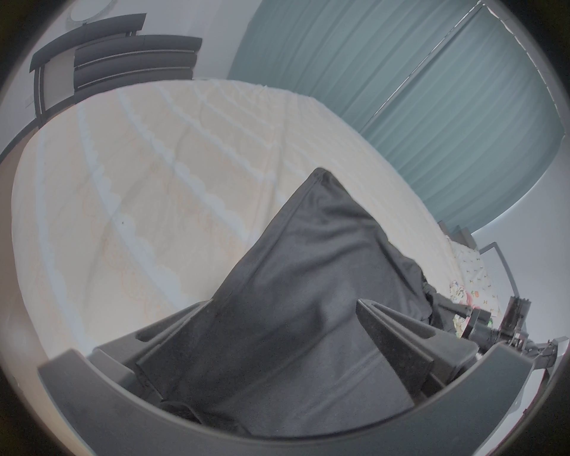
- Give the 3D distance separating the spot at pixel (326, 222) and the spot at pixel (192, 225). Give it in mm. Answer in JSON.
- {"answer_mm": 151}
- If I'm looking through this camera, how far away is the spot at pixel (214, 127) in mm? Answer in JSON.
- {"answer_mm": 205}
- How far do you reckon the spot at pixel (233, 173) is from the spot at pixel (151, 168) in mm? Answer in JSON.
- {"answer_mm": 92}
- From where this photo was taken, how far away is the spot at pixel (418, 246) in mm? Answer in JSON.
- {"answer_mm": 377}
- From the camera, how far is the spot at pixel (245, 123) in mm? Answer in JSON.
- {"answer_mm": 256}
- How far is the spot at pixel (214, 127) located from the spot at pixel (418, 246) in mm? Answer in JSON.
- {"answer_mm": 590}
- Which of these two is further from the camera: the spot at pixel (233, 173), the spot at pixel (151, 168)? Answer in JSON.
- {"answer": "spot at pixel (233, 173)"}
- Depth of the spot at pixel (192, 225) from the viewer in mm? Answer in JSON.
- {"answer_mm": 119}
